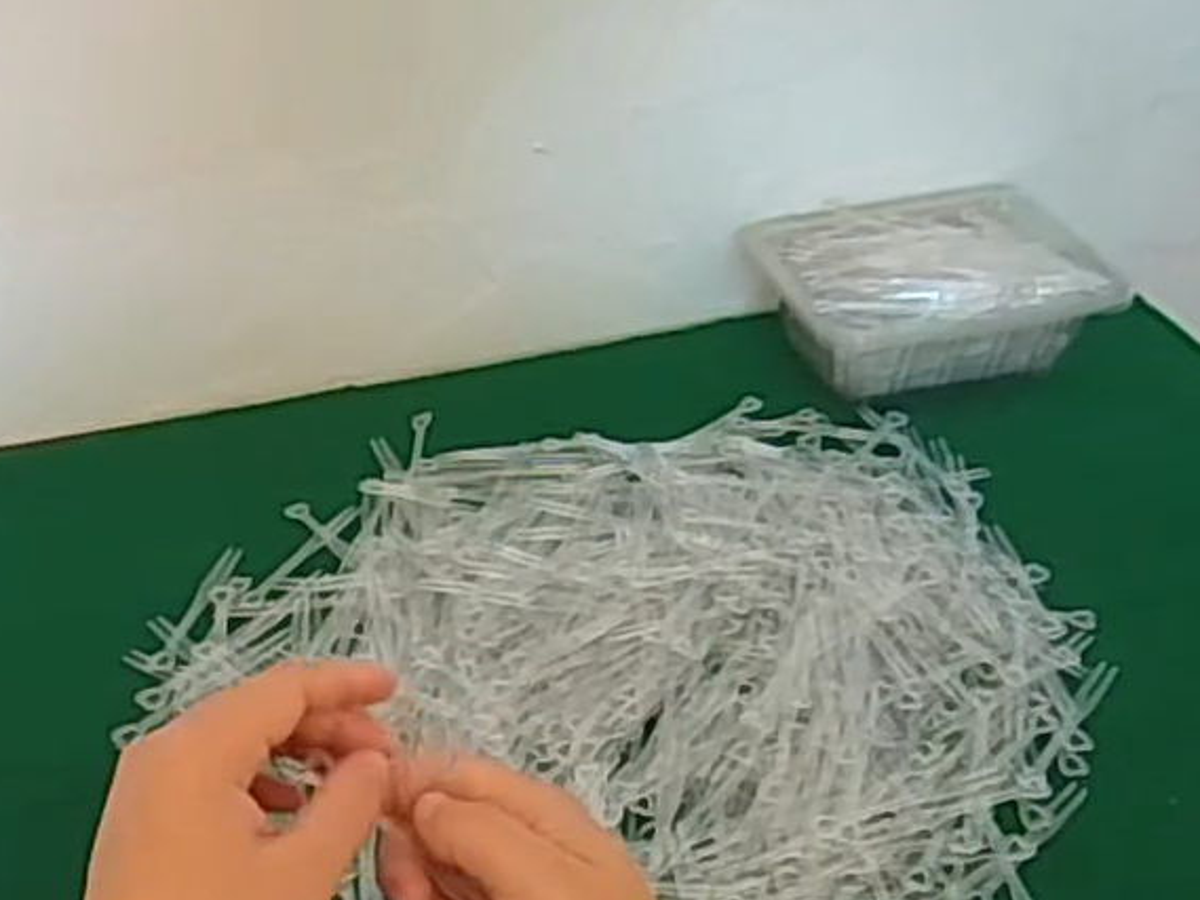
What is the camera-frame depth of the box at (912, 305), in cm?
77.8
